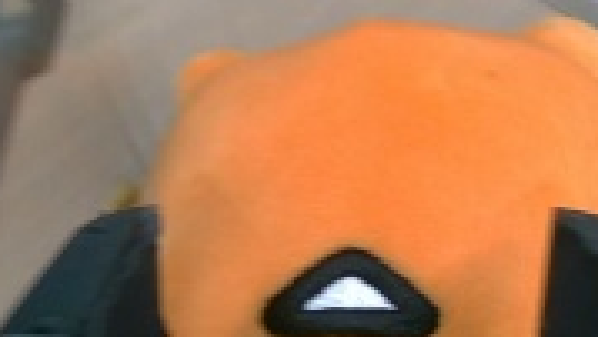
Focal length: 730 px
When you look at this picture and think about how far things are from the camera, which would you say is nearer, pixel (88, 188) or the orange plush toy near (385, 328)? -> The orange plush toy near (385, 328) is in front.
which is nearer, pixel (335, 311) or pixel (252, 85) -> Pixel (335, 311).
Tell me the distance from the viewpoint to pixel (248, 18). I need it in centimetres. -> Maybe 29.0cm.
Which is further off, pixel (188, 168) or pixel (128, 45)? -> Pixel (128, 45) sits farther back.
Work out how far pixel (135, 95) is from the camera's viewpoint. I need it in centimetres. -> Around 27.4cm.
Kindly provide the distance between the orange plush toy near (385, 328) and pixel (252, 85). I need it in centimetres. -> I get 6.3cm.
